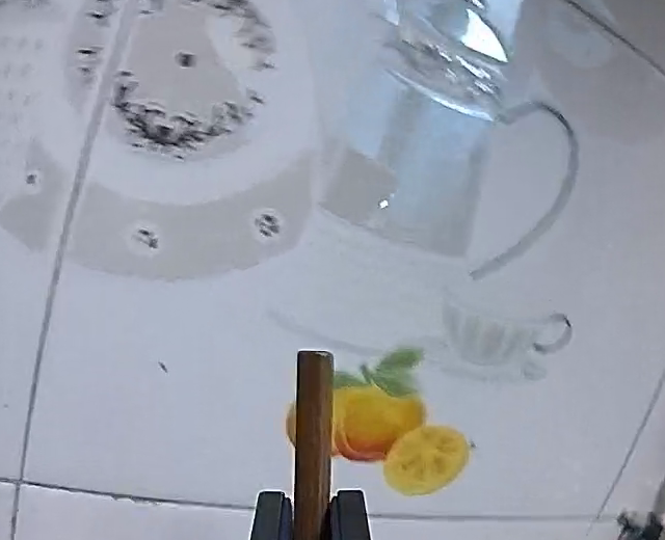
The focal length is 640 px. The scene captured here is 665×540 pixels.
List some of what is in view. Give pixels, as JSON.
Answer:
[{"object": "dark chopstick", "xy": [312, 439]}]

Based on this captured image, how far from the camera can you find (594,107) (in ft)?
0.886

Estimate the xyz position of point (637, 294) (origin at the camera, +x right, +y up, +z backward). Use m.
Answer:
(0.162, -0.010, -0.314)

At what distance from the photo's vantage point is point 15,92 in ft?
0.591

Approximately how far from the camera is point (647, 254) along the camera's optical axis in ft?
1.012

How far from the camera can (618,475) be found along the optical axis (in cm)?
35.4

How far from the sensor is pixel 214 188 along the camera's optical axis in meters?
0.215

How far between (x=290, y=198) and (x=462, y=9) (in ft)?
0.332

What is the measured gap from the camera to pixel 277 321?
237 mm

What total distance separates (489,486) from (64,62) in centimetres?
27.2

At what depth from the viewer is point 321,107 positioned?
0.222 meters

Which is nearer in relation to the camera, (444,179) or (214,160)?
(214,160)

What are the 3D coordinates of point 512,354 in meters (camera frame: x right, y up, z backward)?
(0.084, -0.038, -0.289)

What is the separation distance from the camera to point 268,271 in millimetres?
231

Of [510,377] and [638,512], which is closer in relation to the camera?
[510,377]

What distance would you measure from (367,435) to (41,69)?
0.633ft

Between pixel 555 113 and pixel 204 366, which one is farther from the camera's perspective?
pixel 555 113

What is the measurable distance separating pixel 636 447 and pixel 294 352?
0.243 metres
